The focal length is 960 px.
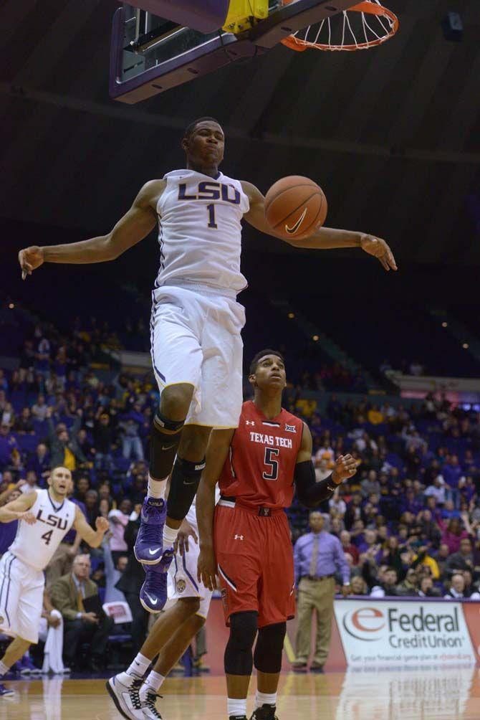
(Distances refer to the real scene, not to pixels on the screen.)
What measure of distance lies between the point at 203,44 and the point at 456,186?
19.7 meters

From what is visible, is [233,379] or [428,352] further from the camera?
[428,352]

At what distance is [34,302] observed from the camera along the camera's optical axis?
87.7 ft

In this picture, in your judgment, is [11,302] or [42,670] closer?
[42,670]

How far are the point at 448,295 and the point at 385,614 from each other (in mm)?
17321

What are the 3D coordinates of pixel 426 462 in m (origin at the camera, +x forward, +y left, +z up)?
(24.19, -4.69, -2.56)

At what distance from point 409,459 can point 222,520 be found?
1819 centimetres

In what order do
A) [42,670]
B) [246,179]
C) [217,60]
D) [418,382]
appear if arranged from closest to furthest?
[217,60]
[42,670]
[246,179]
[418,382]

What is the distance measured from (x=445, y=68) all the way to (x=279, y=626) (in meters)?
19.3

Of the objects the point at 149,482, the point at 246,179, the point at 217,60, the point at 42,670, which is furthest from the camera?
the point at 246,179

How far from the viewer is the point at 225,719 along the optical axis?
7.23 metres

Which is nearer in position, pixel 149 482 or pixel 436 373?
pixel 149 482

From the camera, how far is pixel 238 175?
24562 millimetres

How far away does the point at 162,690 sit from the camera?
32.2ft

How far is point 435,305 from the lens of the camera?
32125 mm

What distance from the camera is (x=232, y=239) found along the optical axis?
221 inches

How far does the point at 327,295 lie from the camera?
30312 millimetres

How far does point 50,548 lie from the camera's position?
32.4 ft

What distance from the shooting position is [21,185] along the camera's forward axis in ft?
78.1

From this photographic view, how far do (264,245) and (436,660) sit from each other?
50.9ft

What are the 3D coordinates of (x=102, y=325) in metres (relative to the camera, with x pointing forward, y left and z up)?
(27.20, 3.89, 0.96)

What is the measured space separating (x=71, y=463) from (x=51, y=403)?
3301mm

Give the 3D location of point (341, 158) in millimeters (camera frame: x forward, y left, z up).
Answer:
(24656, -2595, 5162)
